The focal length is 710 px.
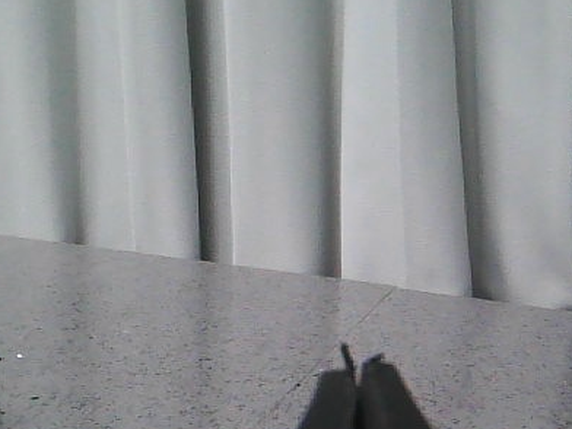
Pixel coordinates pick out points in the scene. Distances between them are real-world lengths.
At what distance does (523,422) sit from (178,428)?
199 millimetres

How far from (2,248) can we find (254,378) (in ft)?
1.399

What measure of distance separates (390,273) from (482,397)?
0.810 feet

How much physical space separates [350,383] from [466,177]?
0.587m

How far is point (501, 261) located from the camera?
67.4 cm

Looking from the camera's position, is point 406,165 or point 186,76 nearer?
point 406,165

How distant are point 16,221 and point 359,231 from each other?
0.405 m

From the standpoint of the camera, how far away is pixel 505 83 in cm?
64.1

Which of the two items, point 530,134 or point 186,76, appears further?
point 186,76

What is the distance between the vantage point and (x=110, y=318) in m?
0.583

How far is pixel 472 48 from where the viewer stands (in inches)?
25.74

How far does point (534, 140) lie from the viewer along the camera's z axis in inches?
24.96

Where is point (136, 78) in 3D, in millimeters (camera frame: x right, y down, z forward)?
(-148, -136, 738)

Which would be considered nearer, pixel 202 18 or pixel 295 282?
pixel 295 282

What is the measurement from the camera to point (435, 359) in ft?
1.648

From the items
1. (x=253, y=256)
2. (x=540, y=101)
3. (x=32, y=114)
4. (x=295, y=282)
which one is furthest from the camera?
(x=32, y=114)

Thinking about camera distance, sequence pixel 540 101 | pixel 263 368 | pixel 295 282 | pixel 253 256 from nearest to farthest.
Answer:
1. pixel 263 368
2. pixel 540 101
3. pixel 295 282
4. pixel 253 256

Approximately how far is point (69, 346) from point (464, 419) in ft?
0.927

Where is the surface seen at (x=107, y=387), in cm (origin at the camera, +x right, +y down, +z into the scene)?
(-11.0, 10.8, 45.9)

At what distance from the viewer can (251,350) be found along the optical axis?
51.6cm

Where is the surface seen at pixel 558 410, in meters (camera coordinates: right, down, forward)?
(0.167, 0.121, 0.424)

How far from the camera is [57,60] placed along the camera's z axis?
32.04 inches

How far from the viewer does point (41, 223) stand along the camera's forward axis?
0.839 meters
